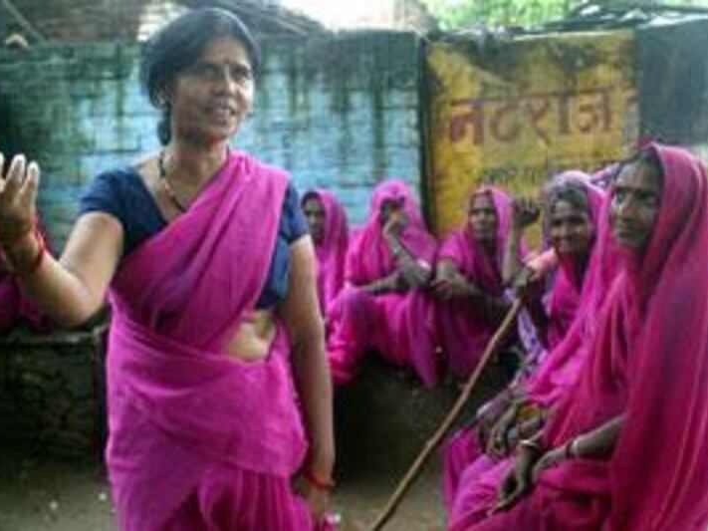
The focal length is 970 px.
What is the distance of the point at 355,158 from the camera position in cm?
711

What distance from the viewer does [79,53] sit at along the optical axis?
7327 mm

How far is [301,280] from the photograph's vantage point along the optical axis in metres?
2.32

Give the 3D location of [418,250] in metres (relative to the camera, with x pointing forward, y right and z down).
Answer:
(6.14, 0.41, -0.09)

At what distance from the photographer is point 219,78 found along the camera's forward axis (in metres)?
2.14

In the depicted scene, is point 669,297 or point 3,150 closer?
point 669,297

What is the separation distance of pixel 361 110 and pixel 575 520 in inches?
186

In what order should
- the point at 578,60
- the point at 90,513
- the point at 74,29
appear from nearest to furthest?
the point at 90,513 → the point at 578,60 → the point at 74,29

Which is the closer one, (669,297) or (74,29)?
(669,297)

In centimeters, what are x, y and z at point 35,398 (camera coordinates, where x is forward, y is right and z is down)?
(626, -207, 87)

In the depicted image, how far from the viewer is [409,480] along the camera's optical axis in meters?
3.96

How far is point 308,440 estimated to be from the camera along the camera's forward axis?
2426 mm

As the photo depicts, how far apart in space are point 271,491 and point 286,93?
525cm

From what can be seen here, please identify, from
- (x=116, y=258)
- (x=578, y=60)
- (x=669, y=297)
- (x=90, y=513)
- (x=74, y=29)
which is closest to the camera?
(x=116, y=258)

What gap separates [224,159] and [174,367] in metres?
0.51

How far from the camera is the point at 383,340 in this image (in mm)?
5769

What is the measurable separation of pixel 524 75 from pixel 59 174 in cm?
360

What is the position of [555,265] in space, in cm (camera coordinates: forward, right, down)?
(412, 85, 0)

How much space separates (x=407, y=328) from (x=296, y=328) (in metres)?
3.30

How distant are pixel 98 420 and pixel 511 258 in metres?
2.91

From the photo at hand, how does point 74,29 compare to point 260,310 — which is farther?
point 74,29

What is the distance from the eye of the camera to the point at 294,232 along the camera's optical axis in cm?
231

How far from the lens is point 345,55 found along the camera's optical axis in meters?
7.01
